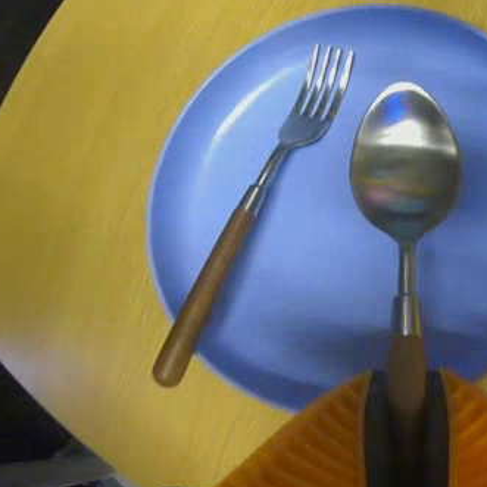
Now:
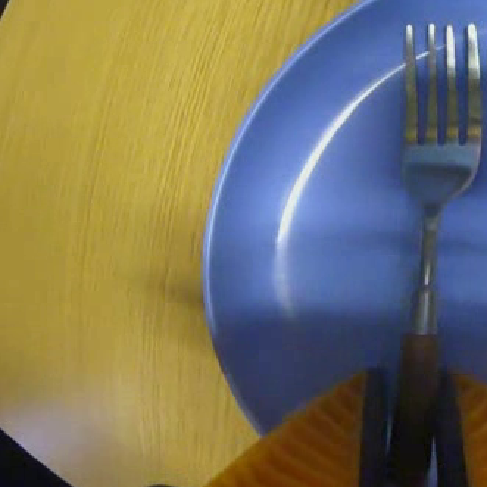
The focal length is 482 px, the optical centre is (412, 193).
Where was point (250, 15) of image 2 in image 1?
[227, 32]
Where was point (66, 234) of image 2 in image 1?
[73, 158]
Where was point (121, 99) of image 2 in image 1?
[135, 74]
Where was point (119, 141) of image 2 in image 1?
[126, 101]
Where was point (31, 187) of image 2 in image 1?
[57, 125]
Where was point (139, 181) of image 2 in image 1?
[131, 127]
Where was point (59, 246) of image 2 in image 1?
[66, 165]
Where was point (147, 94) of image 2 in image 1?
[152, 73]
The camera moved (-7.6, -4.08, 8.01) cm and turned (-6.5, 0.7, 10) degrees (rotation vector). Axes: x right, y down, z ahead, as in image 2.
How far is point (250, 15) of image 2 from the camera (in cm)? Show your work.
In image 1: (227, 32)
Lens distortion: too large to triangulate
Depth ≈ 18.3 cm
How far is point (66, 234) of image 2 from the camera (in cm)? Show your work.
In image 1: (73, 158)
Lens distortion: too large to triangulate
Depth ≈ 19.3 cm
